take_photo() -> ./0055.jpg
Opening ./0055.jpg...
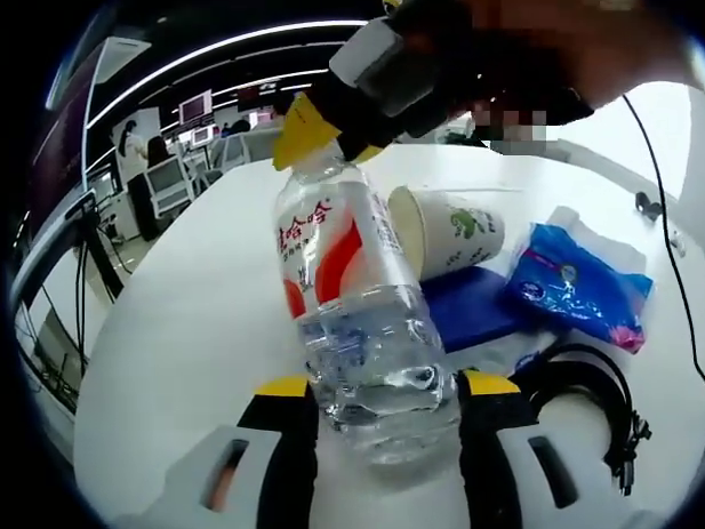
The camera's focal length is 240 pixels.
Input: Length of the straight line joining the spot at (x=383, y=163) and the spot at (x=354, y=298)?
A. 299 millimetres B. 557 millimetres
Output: B. 557 millimetres
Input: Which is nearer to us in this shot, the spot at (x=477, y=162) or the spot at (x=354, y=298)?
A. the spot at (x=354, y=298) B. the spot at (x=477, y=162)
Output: A. the spot at (x=354, y=298)
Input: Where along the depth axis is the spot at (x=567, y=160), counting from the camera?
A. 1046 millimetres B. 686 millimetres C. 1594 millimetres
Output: C. 1594 millimetres
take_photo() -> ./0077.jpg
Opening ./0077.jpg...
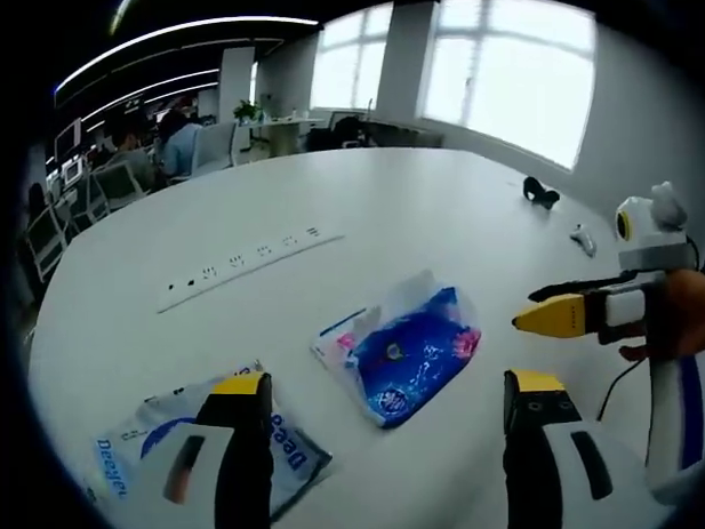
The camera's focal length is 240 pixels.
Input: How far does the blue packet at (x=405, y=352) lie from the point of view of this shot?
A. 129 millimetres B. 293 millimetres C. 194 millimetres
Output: C. 194 millimetres
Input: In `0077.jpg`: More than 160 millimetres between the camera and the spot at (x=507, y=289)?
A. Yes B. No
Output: A. Yes
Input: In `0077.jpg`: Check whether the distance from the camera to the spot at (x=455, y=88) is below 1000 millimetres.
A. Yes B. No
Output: B. No
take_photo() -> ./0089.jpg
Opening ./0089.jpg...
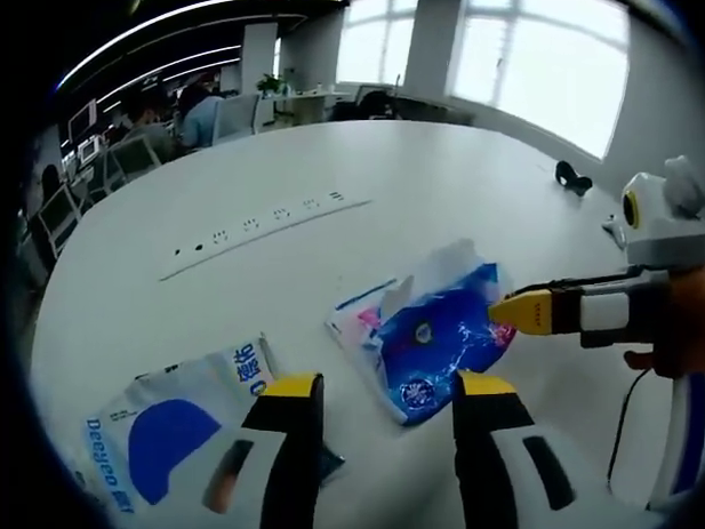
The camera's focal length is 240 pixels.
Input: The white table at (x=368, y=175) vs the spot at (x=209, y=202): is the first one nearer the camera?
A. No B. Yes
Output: A. No
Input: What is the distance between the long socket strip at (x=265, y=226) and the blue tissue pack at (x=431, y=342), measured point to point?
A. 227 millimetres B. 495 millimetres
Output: A. 227 millimetres
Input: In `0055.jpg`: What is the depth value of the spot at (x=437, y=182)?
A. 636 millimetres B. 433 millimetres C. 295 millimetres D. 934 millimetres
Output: B. 433 millimetres
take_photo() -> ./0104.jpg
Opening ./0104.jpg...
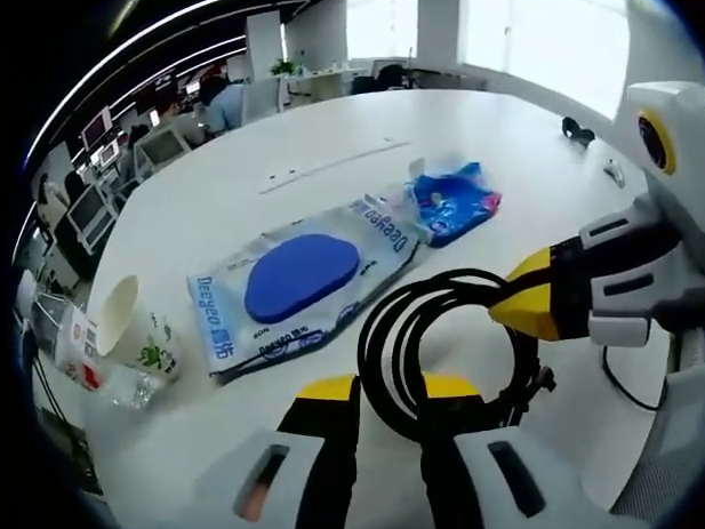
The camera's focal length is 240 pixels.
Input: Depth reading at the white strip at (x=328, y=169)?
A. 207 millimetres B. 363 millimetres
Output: B. 363 millimetres
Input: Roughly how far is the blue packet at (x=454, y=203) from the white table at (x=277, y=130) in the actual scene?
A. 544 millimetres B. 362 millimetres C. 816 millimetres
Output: A. 544 millimetres
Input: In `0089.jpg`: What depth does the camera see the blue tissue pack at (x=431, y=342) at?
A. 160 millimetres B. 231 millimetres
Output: A. 160 millimetres
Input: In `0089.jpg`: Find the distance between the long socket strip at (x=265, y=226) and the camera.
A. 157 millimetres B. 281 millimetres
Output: B. 281 millimetres
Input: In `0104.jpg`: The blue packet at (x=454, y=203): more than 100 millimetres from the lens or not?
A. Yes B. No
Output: A. Yes
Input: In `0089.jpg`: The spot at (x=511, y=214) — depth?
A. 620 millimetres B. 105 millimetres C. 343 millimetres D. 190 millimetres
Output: C. 343 millimetres
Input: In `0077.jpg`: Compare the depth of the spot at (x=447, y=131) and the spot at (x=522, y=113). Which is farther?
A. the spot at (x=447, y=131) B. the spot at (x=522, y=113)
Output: A. the spot at (x=447, y=131)
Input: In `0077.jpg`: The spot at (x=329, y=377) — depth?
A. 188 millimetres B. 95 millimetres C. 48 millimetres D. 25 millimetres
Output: A. 188 millimetres
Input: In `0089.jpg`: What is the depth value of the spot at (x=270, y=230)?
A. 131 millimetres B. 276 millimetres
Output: B. 276 millimetres
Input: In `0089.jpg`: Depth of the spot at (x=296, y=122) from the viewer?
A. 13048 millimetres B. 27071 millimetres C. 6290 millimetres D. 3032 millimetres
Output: D. 3032 millimetres
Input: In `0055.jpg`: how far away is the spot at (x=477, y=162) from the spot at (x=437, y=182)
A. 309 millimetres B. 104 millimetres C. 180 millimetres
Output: A. 309 millimetres
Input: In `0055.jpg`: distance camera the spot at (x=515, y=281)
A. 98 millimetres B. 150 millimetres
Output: B. 150 millimetres
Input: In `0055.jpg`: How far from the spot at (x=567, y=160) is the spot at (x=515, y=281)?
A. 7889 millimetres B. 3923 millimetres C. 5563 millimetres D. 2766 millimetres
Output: D. 2766 millimetres
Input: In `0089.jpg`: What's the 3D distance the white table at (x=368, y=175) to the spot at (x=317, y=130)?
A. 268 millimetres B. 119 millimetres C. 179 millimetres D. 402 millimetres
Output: D. 402 millimetres
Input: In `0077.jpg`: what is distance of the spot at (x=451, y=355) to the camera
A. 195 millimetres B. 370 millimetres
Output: A. 195 millimetres
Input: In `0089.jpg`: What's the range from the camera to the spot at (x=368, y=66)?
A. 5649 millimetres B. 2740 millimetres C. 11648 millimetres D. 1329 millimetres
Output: B. 2740 millimetres
